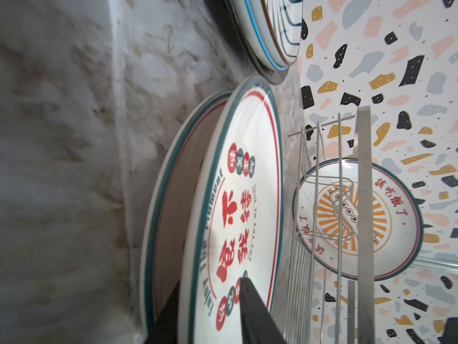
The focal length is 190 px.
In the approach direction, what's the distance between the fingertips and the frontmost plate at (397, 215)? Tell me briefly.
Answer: About 18.1 cm along the axis.
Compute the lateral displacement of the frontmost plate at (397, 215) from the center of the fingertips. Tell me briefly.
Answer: 29.0 cm to the right, more or less.
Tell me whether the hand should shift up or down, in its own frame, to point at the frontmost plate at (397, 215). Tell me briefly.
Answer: Move down.
